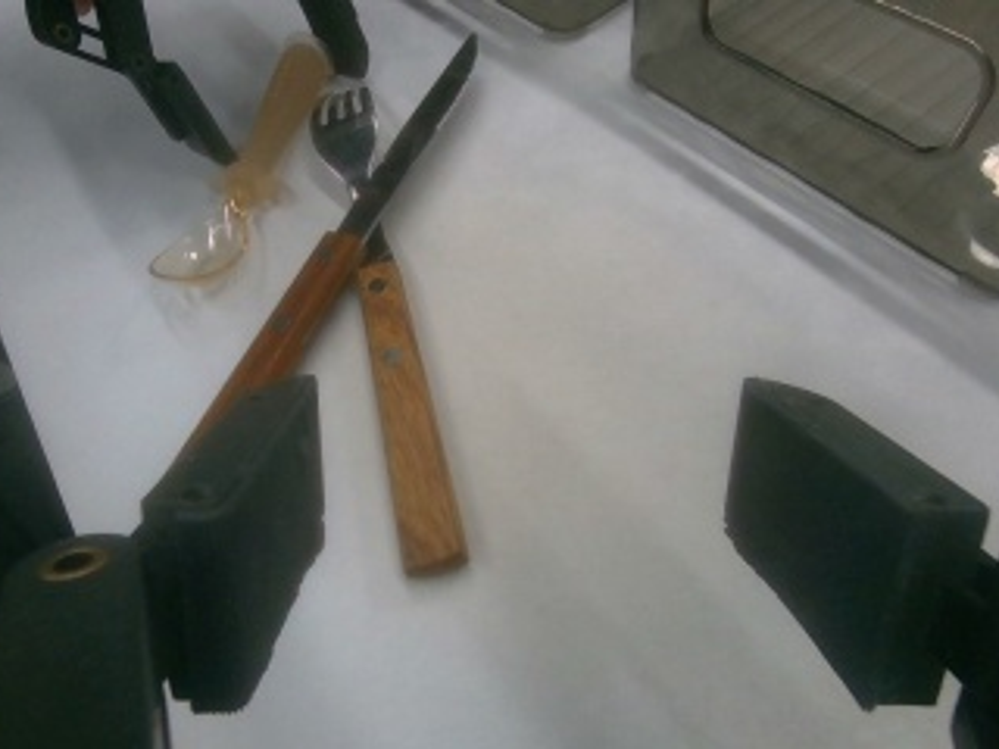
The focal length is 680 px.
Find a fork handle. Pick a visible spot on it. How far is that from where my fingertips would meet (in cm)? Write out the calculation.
Where the fingertips would meet: at (517, 414), depth ≈ 11.2 cm
Fork handle: at (429, 532), depth ≈ 16.5 cm
Ahead = object depth − fingertip depth = 16.5 − 11.2 = 5.3 cm
Right of the fingertips ≈ -1.7 cm
Down from the fingertips ≈ 3.2 cm
Straight-line distance = √(ahead² + right² + down²) = √(5.3² + (-1.7)² + 3.2²) = 6.4 cm
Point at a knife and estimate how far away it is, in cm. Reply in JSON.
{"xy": [273, 354], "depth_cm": 19.5}
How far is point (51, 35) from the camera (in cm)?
21.0
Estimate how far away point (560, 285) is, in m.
0.212
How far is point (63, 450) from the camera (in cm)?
20.5
